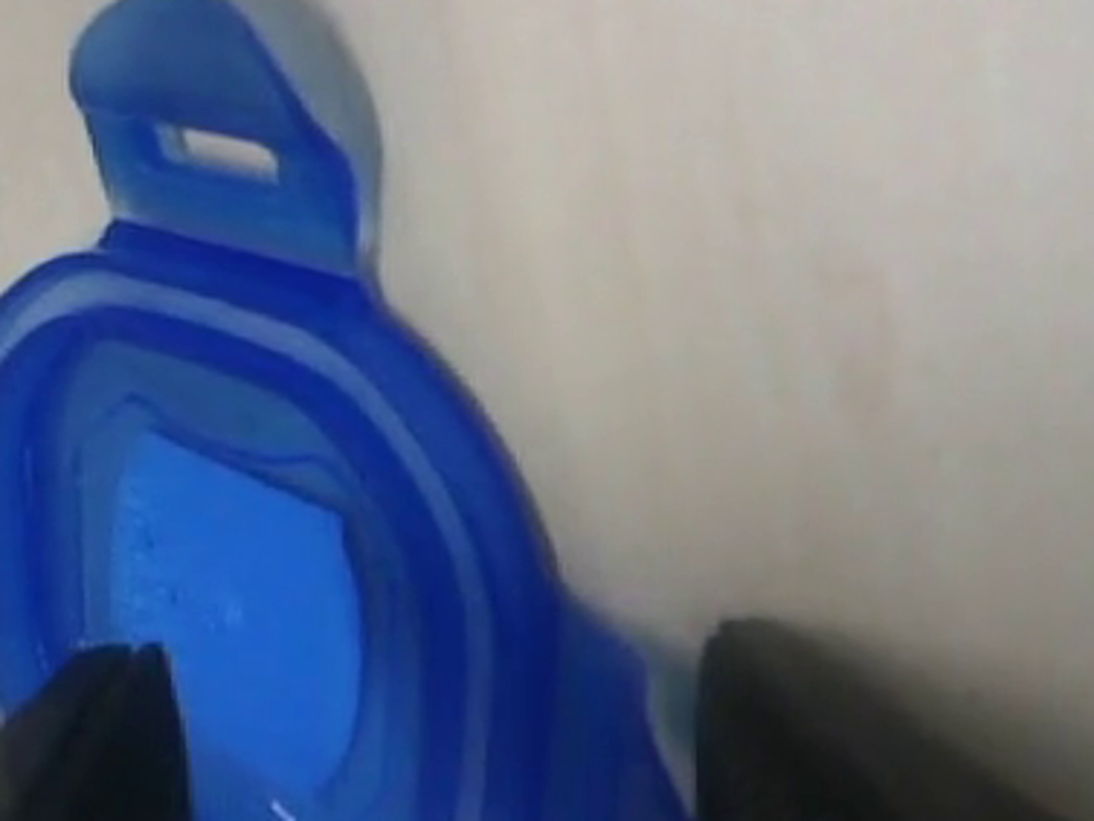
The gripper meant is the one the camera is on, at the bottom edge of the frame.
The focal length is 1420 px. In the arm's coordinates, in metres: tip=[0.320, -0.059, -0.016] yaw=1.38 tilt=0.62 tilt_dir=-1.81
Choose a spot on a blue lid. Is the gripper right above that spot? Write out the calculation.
Blue lid: pixel (195, 448)
Going straight down, the gripper lands at: (546, 716)
Gap right in the image ≈ -0.044 m
Gap up in the image ≈ 0.017 m
Image right, in the arm's axes = (cos(yaw), sin(yaw)) = (cos(1.38), sin(1.38)) = (0.190, 0.982)
Image up, in the arm's axes = (-sin(yaw), cos(yaw)) = (-0.982, 0.190)
Move = gap right × image right + gap up × image up = -0.044 × (0.190, 0.982) + 0.017 × (-0.982, 0.190) = (-0.025, -0.040) m
New position = tip + move = (0.320, -0.059) + (-0.025, -0.040) = (0.295, -0.099) m
Length of the move = √((-0.025)² + (-0.040)²) = 0.047 m
Lined up (within 0.02 m)? 0.047 ≥ 0.02, so no
